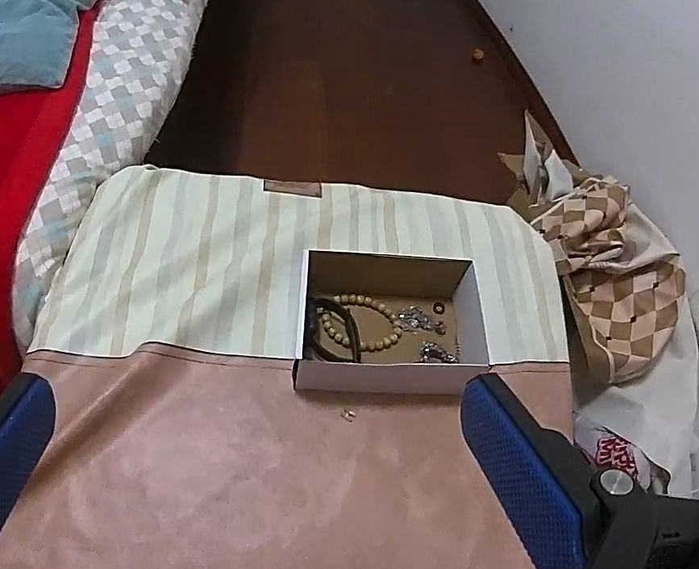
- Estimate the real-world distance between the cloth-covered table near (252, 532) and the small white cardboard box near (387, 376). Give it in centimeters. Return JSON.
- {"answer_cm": 18.5}
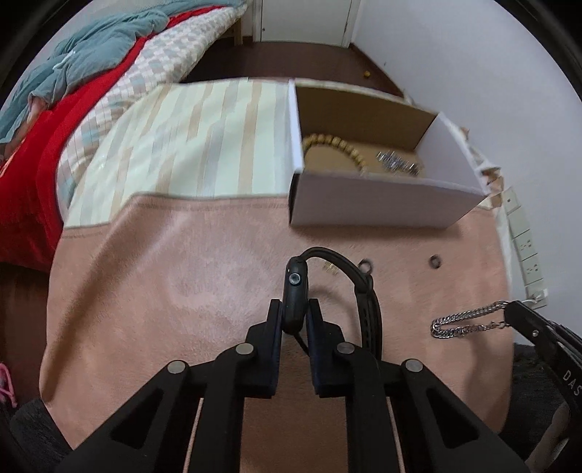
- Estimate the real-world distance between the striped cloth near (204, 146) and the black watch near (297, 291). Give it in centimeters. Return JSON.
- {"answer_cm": 17.5}
